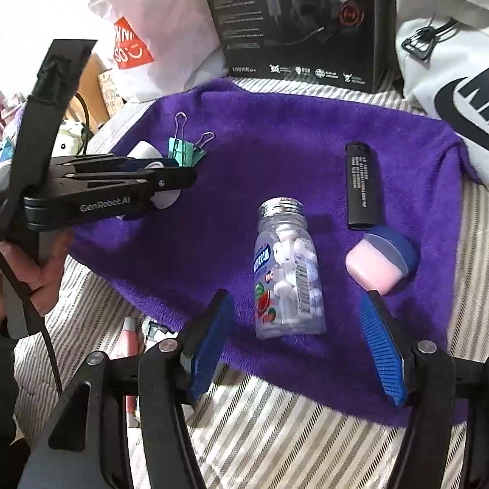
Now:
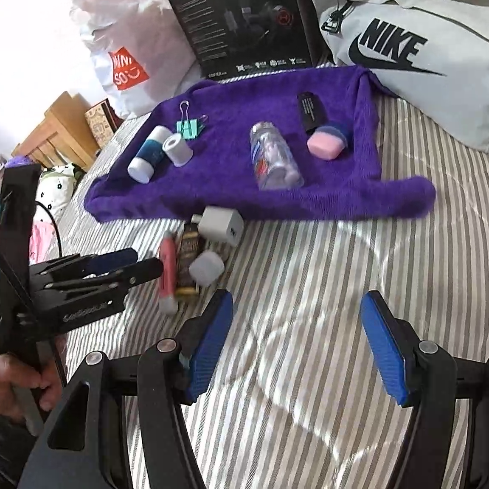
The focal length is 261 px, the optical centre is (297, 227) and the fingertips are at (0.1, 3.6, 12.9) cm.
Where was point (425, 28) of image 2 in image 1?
out of view
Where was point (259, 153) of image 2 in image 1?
[265, 267]
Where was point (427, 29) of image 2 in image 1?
out of view
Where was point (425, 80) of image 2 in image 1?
out of view
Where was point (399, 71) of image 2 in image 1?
out of view
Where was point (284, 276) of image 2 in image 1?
[269, 445]
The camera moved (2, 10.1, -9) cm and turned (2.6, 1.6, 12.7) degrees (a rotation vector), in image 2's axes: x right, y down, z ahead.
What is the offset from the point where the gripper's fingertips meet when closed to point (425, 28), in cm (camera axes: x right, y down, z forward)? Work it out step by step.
In image 1: out of view, so can't triangulate
Estimated depth: about 17.3 cm
Right of the camera: about 12.2 cm
Down from the camera: about -19.1 cm
Offset = (right, down, depth) - fingertips = (12.2, -19.1, 17.3) - (0.1, 3.6, 12.9) = (12.1, -22.7, 4.4) cm
Between the fingers? no
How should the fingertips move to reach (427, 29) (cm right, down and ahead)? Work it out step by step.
In image 1: out of view, so can't triangulate
Estimated depth: about 17.2 cm
Right of the camera: about 12.3 cm
Down from the camera: about -18.9 cm
Offset = (right, down, depth) - fingertips = (12.3, -18.9, 17.2) - (0.1, 3.6, 12.9) = (12.2, -22.5, 4.3) cm
Between the fingers? no
